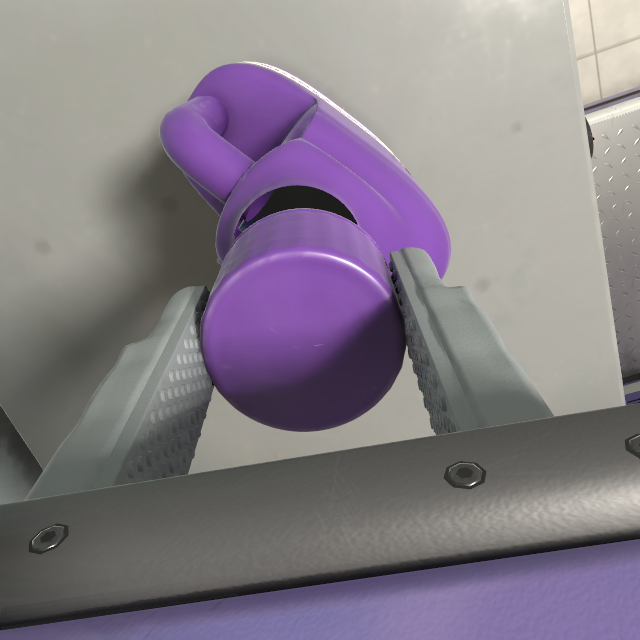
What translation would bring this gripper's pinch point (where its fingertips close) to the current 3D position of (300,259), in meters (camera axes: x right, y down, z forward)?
(0.000, -0.010, -0.037)

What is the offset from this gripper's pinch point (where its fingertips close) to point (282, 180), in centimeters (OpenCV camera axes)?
(-1.0, -5.0, 4.8)

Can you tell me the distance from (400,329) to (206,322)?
5.2cm

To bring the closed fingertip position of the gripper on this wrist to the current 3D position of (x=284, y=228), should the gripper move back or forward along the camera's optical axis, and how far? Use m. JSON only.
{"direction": "back", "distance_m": 0.021}

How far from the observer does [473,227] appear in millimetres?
490

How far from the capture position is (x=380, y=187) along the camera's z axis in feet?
0.872

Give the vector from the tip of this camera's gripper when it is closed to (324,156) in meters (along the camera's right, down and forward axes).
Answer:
(0.007, -0.063, 0.058)

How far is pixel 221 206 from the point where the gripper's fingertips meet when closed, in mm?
183

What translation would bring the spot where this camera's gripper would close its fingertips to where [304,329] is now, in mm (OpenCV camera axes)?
(1, 8, -29)

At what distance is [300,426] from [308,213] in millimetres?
64

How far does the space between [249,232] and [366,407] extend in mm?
63

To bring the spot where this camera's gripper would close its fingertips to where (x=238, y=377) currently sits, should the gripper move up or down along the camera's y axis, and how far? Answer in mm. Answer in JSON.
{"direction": "down", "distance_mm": 21}

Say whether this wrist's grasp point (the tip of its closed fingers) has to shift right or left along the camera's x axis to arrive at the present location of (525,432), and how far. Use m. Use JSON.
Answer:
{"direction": "right", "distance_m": 0.030}

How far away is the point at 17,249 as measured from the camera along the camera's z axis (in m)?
0.493

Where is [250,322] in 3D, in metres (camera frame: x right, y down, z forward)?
(-0.018, 0.001, 0.155)

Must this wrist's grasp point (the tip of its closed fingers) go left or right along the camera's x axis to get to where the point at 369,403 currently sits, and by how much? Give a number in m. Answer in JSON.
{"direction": "right", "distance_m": 0.019}

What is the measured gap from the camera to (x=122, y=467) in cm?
10.2

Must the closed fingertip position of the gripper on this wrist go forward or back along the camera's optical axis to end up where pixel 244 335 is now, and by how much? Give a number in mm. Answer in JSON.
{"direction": "back", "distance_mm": 29}

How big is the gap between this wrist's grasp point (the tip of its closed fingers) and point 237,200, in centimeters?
7.9

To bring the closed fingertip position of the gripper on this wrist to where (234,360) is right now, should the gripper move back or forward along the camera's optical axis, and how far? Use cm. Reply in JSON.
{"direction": "back", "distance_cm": 2.6}
